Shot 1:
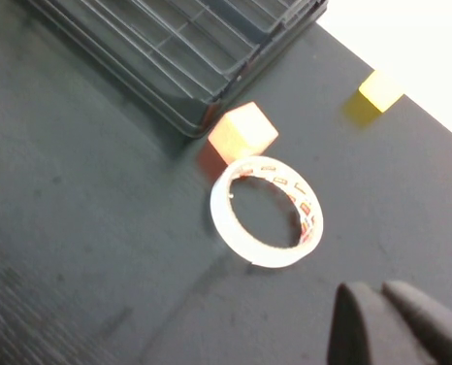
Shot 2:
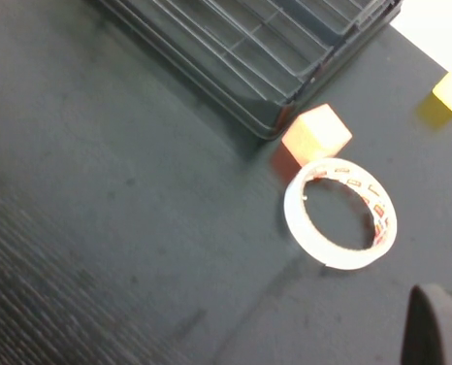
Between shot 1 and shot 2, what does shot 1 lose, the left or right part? Left.
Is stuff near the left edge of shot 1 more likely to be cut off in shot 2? No.
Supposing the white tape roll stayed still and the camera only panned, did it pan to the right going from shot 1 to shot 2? No.
